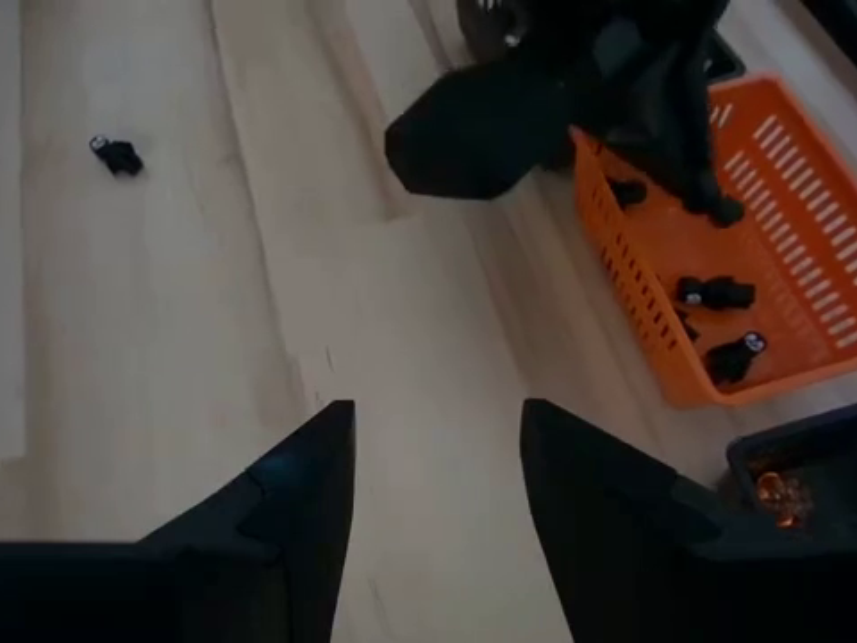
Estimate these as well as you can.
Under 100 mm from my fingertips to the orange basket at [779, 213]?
No.
